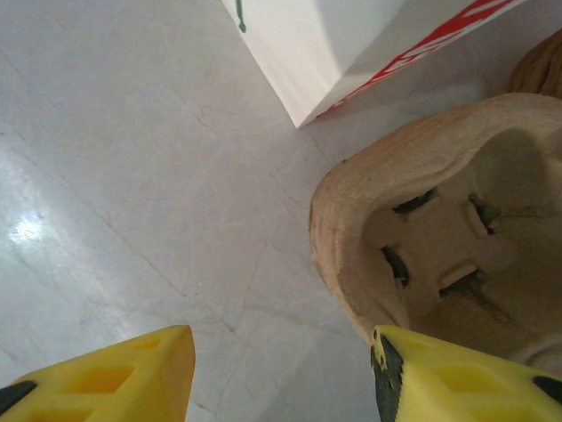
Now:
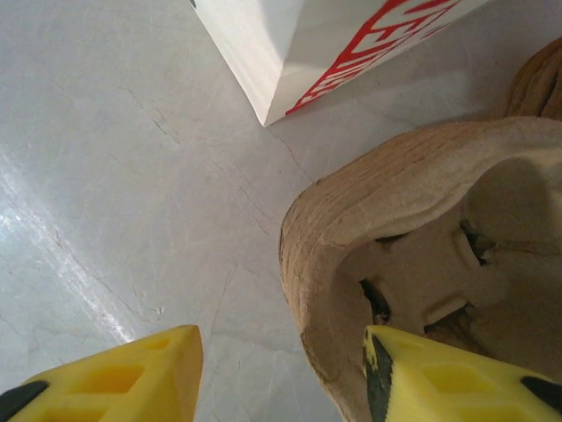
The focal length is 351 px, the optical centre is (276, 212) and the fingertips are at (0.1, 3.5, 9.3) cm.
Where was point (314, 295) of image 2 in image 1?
[347, 241]
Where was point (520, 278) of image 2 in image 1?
[524, 242]
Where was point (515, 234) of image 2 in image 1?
[517, 201]
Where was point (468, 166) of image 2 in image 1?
[473, 133]
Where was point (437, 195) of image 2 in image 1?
[448, 157]
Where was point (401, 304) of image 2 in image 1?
[418, 270]
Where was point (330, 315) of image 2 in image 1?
[360, 263]
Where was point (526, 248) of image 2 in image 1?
[528, 213]
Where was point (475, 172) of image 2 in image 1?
[479, 139]
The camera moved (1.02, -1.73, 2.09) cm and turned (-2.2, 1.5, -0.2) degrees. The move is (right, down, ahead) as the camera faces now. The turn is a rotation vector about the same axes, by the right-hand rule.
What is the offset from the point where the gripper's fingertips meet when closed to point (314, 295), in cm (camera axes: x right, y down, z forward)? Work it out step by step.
Same point in image 1: (347, 241)
Lens distortion: small
Corrected for the turn = (347, 241) rotated by (2.2, -1.5, 0.2) degrees = (337, 228)
Parallax in y = 228 − 295 = -67 px
Pixels from centre = 228 − 212 = 16 px
Depth = (focal length × move down − pixels from centre × move ahead) / parallax = (351 × (-1.73) − 16 × 2.09) / (-67) = (-607.23 − 33.44) / (-67) = -640.67 / (-67) = 9.6 cm
Right of the camera = (x − centre x) × depth / focal length = (314 − 276) × 9.6 / 351 = 1.0 cm
Down from the camera = (y − centre y) × depth / focal length = (295 − 212) × 9.6 / 351 = 2.3 cm
From the fingertips = (right, down, depth) − fingertips = (1.0, 2.3, 9.6) − (0.1, 3.5, 9.3) = (0.9, -1.2, 0.3) cm
Between the fingers? maybe
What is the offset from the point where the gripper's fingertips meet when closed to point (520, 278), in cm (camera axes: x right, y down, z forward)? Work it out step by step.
Same point in image 1: (524, 242)
Lens distortion: small
Corrected for the turn = (524, 242) rotated by (2.2, -1.5, 0.2) degrees = (510, 229)
Parallax in y = 229 − 278 = -49 px
Pixels from centre = 229 − 212 = 17 px
Depth = (focal length × move down − pixels from centre × move ahead) / parallax = (351 × (-1.73) − 17 × 2.09) / (-49) = (-607.23 − 35.53) / (-49) = -642.76 / (-49) = 13.1 cm
Right of the camera = (x − centre x) × depth / focal length = (520 − 276) × 13.1 / 351 = 9.1 cm
Down from the camera = (y − centre y) × depth / focal length = (278 − 212) × 13.1 / 351 = 2.5 cm
From the fingertips = (right, down, depth) − fingertips = (9.1, 2.5, 13.1) − (0.1, 3.5, 9.3) = (9.0, -1.0, 3.8) cm
Between the fingers? no
